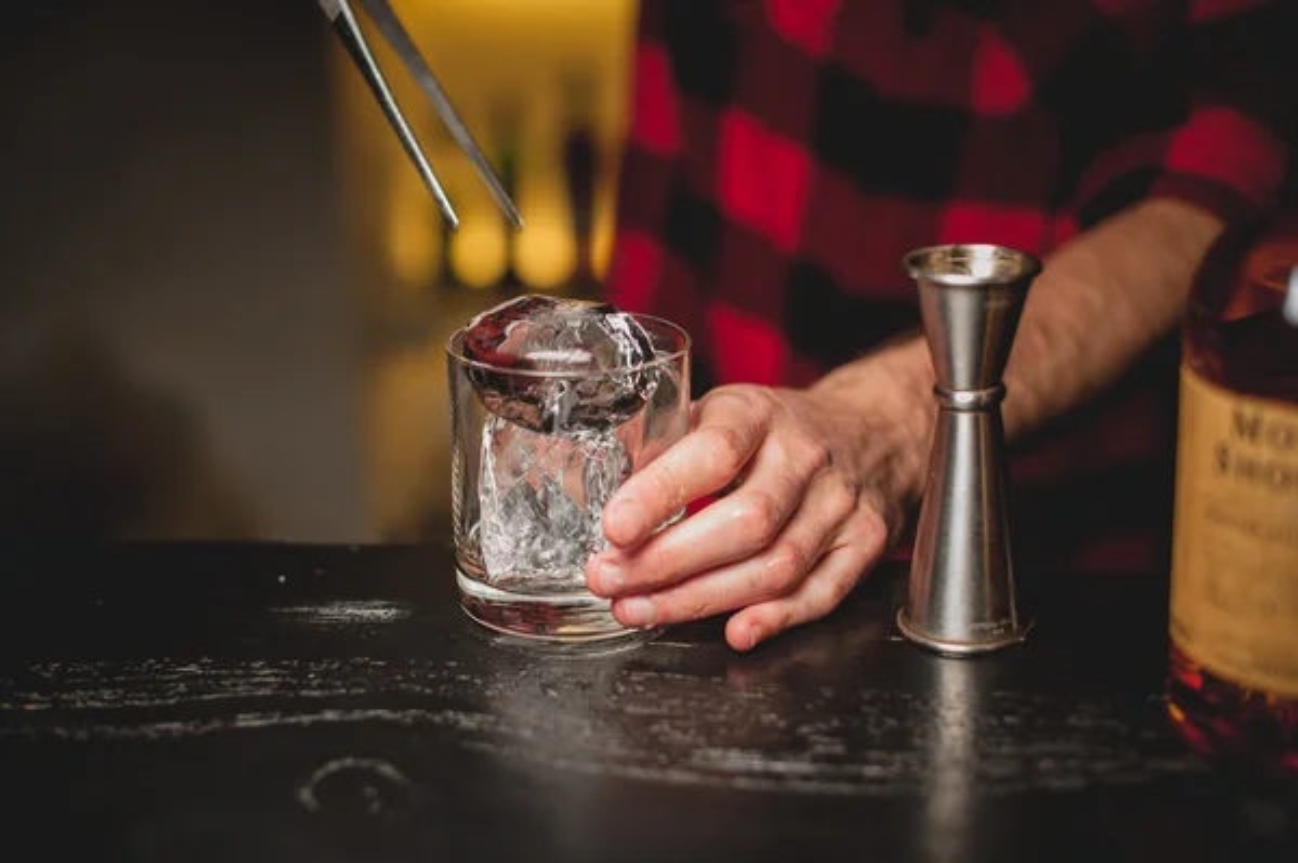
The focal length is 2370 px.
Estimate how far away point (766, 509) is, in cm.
77.5
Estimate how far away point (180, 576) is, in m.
0.84
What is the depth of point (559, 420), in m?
0.76
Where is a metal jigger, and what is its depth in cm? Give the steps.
Position in the image: (968, 453)
Opposite edges: (959, 652), (972, 245)
Size in the image = √((972 − 959)² + (652 − 245)²) = 407 px
Physical size ≈ 13.0 cm
Distance from the camera = focal length × physical size / size in the image = 2370 × 13.0 / 407 = 75.7 cm
